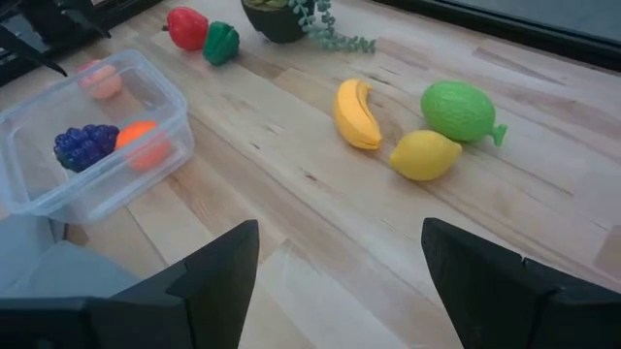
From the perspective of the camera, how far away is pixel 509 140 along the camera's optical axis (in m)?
0.297

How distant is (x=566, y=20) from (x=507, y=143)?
20.3 centimetres

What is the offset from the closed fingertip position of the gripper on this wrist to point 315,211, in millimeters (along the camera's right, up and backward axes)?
(-8, -13, -175)

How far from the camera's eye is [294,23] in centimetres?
41.8

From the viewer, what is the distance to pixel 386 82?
37.0cm

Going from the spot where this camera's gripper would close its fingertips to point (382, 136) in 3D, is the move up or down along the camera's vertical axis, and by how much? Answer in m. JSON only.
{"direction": "up", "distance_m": 0.060}

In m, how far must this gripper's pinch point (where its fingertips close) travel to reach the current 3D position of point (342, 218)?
0.169

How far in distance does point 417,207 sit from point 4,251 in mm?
366

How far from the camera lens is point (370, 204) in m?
0.280

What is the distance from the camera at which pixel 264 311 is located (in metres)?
0.240

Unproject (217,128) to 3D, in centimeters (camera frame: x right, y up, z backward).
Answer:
(-11.1, 5.6, -36.7)

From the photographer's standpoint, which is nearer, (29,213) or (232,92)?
(29,213)

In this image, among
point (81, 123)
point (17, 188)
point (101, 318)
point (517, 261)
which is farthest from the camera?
point (81, 123)

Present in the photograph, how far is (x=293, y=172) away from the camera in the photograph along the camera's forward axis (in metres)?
0.313

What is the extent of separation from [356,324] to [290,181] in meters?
0.141

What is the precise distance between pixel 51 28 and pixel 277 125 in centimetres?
46.2

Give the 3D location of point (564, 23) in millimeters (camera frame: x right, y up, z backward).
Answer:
(293, 178, -363)

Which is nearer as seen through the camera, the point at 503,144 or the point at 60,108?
the point at 503,144

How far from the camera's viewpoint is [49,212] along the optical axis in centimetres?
25.5

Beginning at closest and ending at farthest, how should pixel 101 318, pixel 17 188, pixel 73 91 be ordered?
pixel 101 318 < pixel 17 188 < pixel 73 91

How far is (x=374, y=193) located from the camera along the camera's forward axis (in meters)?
0.286

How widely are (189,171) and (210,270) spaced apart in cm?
28.9

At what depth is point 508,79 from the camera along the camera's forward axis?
34.3 centimetres

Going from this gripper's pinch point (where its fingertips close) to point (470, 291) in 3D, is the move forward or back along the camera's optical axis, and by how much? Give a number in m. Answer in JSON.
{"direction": "back", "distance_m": 0.030}

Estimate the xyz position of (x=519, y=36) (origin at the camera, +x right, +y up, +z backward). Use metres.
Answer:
(0.249, 0.169, -0.375)

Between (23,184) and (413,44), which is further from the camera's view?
(413,44)

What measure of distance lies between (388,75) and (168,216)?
29.1cm
